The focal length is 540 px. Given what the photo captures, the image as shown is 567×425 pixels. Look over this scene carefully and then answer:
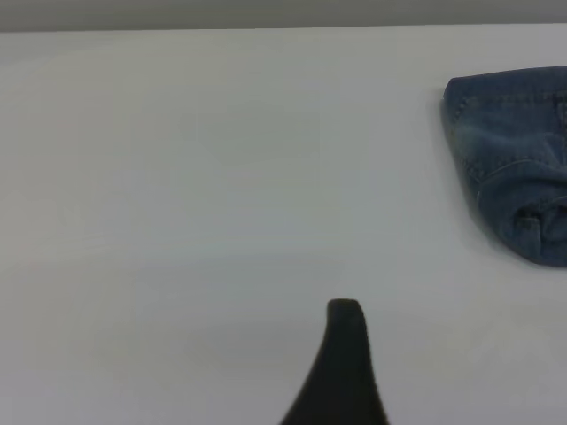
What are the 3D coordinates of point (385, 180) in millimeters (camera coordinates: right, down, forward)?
(103, -41, 583)

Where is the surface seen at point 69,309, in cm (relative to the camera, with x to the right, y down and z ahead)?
(-19.5, 8.1, 48.5)

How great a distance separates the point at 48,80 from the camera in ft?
2.15

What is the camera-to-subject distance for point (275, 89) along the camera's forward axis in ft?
2.15

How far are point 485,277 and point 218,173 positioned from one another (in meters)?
0.29

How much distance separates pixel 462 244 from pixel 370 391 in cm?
48.1

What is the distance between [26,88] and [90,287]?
0.29 m

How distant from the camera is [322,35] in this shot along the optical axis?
0.71 m

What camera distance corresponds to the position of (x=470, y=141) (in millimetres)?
572

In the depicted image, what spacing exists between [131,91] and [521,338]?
1.627 ft

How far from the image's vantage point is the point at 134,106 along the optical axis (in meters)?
0.63

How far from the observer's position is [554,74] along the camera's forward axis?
23.79 inches

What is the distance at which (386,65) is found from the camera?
2.244ft

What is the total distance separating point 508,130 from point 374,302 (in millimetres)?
232

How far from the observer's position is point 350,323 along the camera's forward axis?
0.372 ft

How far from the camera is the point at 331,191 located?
572 millimetres

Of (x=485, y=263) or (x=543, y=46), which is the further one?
(x=543, y=46)

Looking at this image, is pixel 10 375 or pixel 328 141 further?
pixel 328 141

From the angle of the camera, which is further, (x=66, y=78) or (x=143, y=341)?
(x=66, y=78)

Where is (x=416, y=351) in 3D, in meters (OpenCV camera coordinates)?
(0.112, 0.117, 0.480)

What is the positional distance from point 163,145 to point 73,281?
180 millimetres
